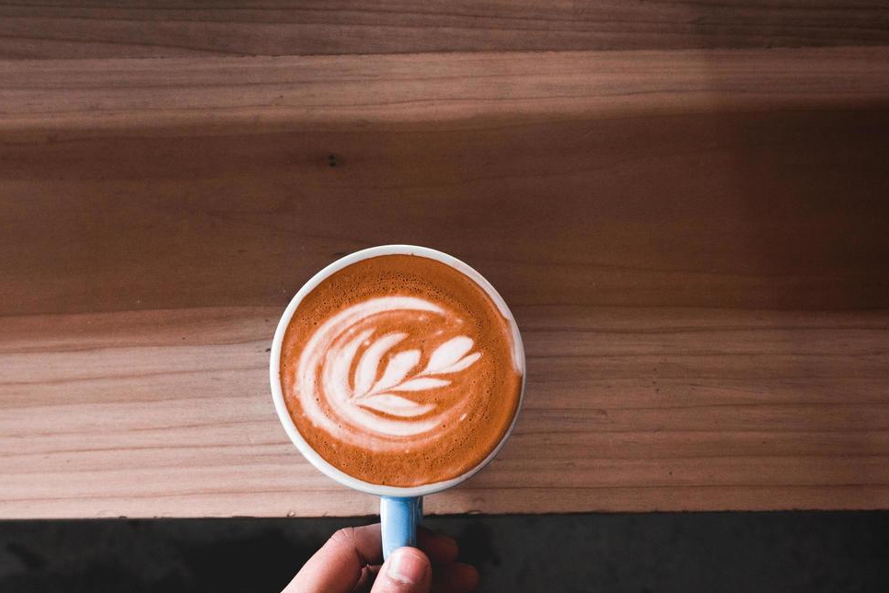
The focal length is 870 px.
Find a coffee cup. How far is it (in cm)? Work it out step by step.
Location: (380, 358)
Opposite edges: (391, 245), (407, 543)
Size in the image = √((407 − 391)² + (543 − 245)²) = 298 px
Actual size ≈ 11.6 cm
Depth = focal length × actual size / size in the image = 870 × 11.6 / 298 = 33.9 cm
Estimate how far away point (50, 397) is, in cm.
36.2
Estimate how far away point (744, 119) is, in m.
0.374
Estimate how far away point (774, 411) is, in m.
0.366
